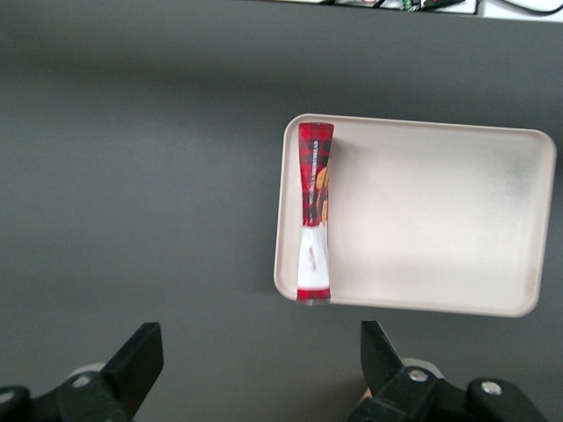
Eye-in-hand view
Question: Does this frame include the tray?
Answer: Yes.

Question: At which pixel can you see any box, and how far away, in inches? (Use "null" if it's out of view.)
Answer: 314,210, 15.1in

